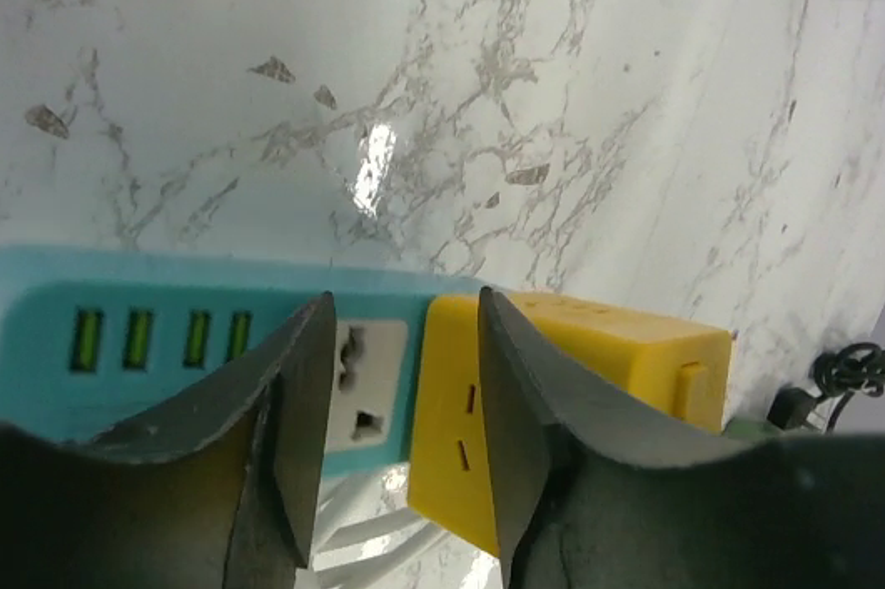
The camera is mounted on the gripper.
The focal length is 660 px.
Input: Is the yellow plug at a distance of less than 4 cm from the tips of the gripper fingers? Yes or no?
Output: No
